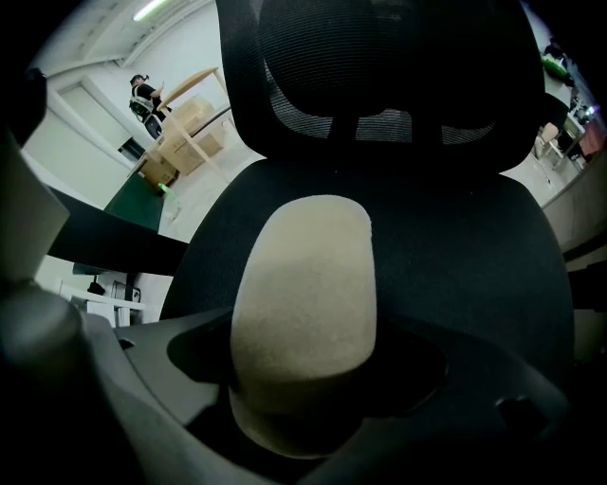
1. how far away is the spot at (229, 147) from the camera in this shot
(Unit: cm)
127.8 cm
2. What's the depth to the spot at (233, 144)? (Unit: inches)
50.3 in
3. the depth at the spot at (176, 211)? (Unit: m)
1.084 m
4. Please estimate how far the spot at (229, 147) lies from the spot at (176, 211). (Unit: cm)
86.5 cm
